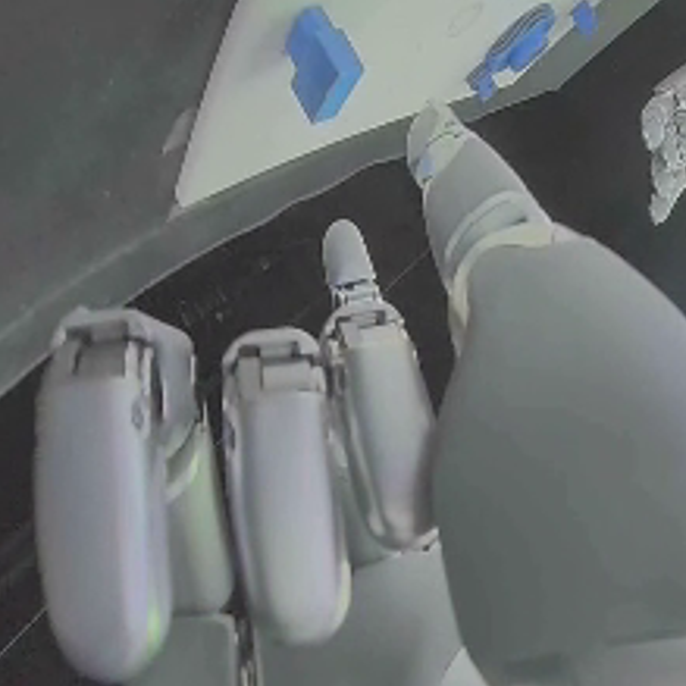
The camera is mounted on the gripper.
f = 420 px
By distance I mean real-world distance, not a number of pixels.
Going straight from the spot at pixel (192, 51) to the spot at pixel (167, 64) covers 8 mm.
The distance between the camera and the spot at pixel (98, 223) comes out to 158 mm.
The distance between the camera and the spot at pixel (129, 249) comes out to 194 mm.
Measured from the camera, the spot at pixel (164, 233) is 208 mm away.
